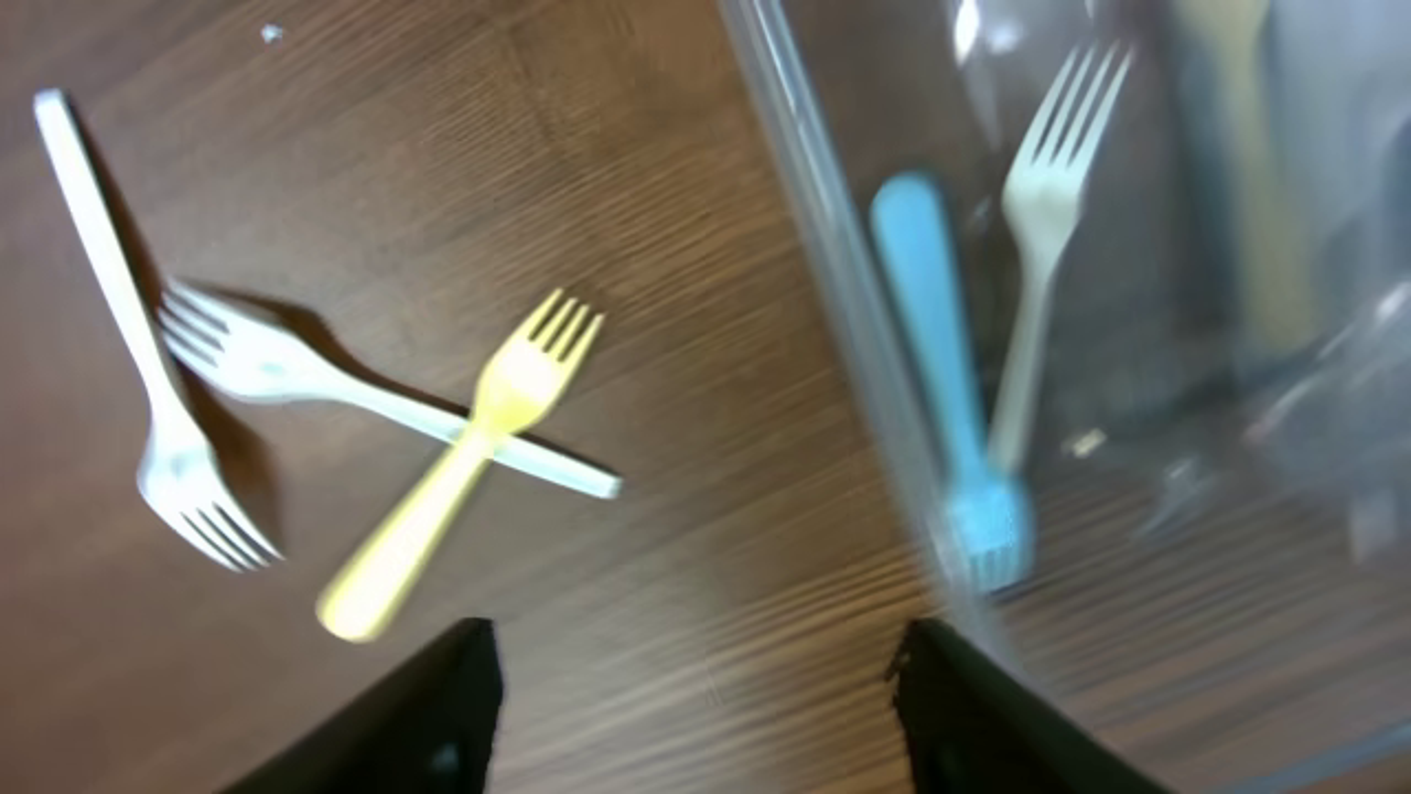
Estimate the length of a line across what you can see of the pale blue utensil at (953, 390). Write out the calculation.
Actual size ≈ 16.2 cm
Endpoints: (893, 177), (1009, 584)
Apparent size = sqrt((1009 - 893)^2 + (584 - 177)^2) = 423 px
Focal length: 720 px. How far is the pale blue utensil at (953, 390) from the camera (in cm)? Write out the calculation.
Distance = focal length * actual size / apparent size = 720 * 16.2 / 423 = 27.6 cm
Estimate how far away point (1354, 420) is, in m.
0.267
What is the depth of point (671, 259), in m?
0.245
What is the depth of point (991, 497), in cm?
27.0
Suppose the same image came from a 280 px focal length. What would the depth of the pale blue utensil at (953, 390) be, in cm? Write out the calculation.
Distance = focal length * actual size / apparent size = 280 * 16.2 / 423 = 10.7 cm
